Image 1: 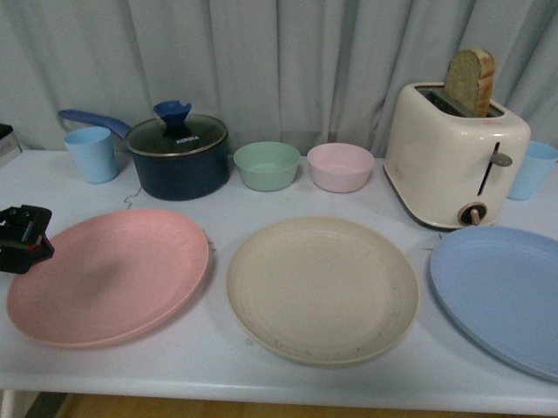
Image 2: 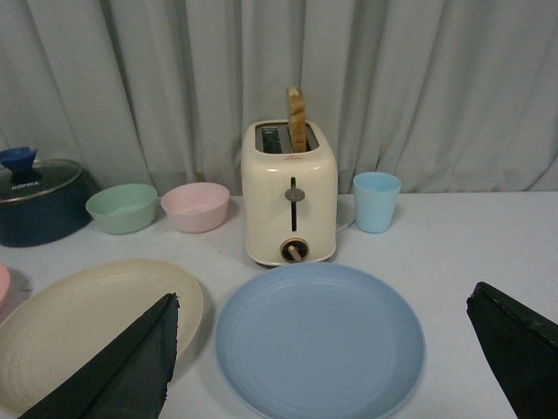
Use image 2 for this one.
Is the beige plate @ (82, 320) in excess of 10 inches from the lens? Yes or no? yes
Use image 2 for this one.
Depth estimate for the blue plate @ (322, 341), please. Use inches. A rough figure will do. approximately 16 inches
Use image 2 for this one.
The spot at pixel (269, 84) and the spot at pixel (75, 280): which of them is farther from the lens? the spot at pixel (269, 84)
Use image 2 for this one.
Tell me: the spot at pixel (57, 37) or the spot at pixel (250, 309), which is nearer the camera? the spot at pixel (250, 309)
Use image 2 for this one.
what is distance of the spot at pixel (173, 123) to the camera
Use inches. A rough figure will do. approximately 25 inches
